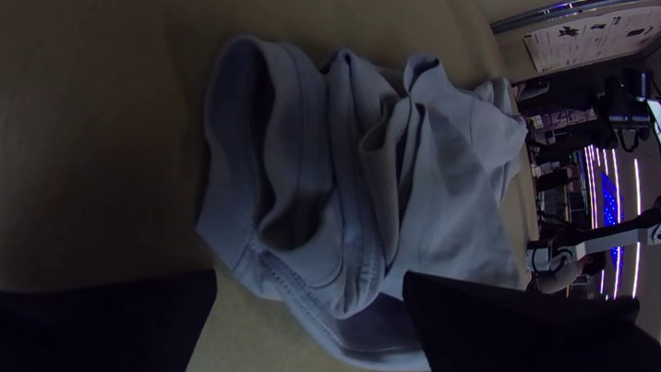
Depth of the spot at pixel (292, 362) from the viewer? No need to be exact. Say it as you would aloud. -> thirteen centimetres
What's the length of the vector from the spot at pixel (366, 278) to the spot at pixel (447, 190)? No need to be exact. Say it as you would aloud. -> six centimetres
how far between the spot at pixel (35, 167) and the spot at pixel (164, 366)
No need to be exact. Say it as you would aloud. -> seven centimetres
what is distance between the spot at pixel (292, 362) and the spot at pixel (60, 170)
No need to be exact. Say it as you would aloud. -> thirteen centimetres
